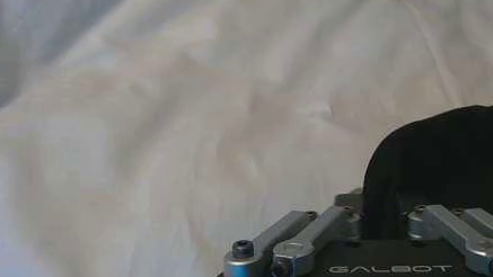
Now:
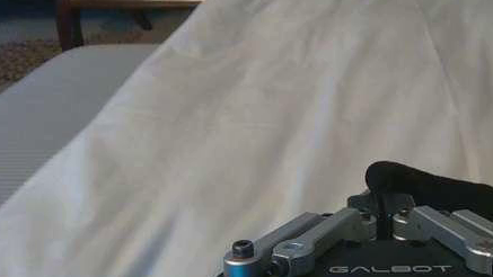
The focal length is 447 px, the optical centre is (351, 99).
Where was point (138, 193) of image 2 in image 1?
out of view
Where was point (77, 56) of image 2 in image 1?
out of view
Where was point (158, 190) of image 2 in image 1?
out of view
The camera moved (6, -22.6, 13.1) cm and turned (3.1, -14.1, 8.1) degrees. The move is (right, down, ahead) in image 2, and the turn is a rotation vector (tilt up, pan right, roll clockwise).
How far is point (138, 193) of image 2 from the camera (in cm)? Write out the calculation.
Match in image 1: out of view, so can't triangulate
Depth ≈ 42.8 cm
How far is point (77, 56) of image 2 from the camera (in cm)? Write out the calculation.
Match in image 1: out of view, so can't triangulate
Depth ≈ 115.7 cm
